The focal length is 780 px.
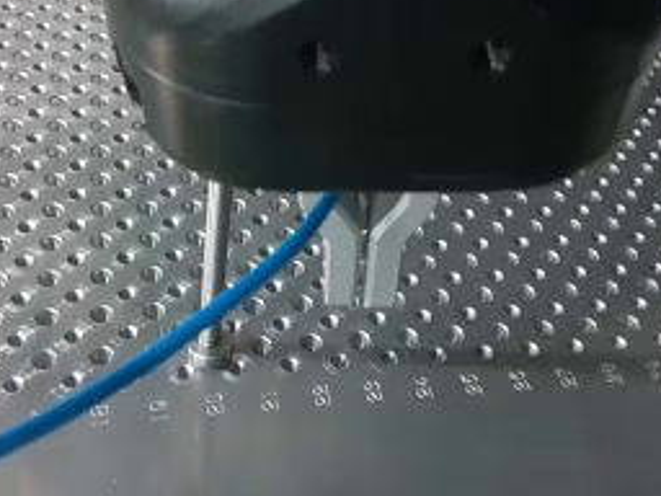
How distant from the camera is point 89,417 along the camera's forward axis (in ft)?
0.89

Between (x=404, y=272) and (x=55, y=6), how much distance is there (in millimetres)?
267

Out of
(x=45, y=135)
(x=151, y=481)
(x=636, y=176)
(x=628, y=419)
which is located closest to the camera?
(x=151, y=481)

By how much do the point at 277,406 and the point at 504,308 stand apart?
11.3 cm

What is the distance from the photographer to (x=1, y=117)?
1.231ft

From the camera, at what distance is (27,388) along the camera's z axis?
0.27 m

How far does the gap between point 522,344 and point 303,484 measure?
0.11 meters

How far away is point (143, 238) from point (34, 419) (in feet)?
0.33

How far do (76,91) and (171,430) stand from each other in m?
0.21

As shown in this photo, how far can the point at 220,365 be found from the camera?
0.29 metres

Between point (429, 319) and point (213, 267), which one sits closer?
point (213, 267)

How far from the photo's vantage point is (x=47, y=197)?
34.2cm

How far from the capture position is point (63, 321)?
0.30 metres

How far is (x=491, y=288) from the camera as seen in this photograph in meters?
0.34

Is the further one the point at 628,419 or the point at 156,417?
the point at 628,419

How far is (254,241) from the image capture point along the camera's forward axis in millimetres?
342

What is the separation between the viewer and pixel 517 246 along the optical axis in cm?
36.6

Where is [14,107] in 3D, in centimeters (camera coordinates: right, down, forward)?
(-15.6, -6.9, 38.2)

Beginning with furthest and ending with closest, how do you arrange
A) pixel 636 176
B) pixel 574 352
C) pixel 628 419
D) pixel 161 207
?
1. pixel 636 176
2. pixel 161 207
3. pixel 574 352
4. pixel 628 419

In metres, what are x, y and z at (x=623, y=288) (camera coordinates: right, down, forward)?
(0.131, 0.018, 0.357)

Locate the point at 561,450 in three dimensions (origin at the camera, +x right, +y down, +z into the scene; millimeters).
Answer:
(84, 74, 291)

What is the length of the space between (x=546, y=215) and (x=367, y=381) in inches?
5.59

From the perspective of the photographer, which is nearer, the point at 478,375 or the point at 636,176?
the point at 478,375
